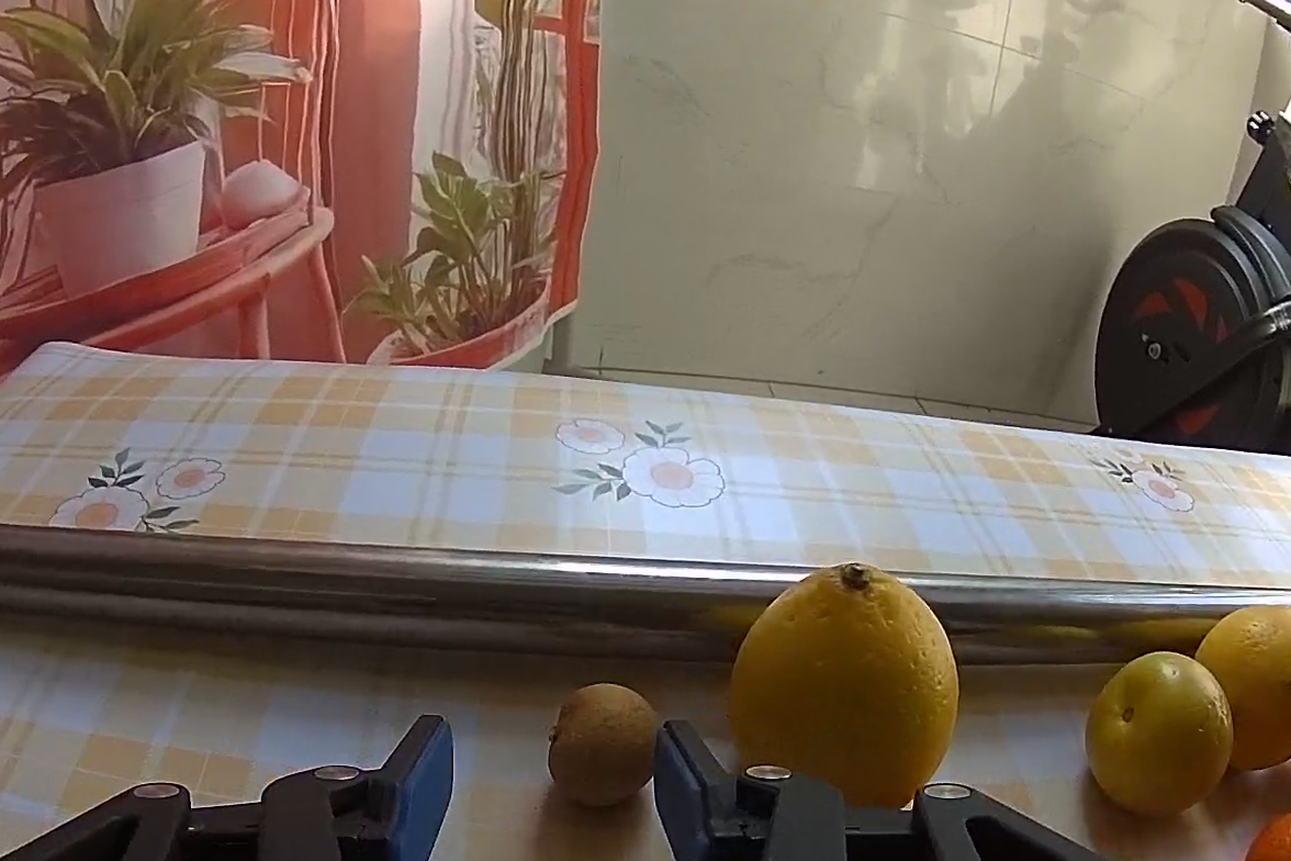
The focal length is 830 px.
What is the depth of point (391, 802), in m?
0.10
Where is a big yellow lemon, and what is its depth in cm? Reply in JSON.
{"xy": [845, 685], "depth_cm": 16.0}
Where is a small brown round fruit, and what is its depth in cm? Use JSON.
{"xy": [604, 746], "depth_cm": 17.8}
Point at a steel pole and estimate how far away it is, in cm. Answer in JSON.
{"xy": [236, 559], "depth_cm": 21.3}
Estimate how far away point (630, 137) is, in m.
1.10
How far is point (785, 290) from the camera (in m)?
1.26
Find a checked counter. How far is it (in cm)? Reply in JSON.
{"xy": [17, 735], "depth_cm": 18.6}
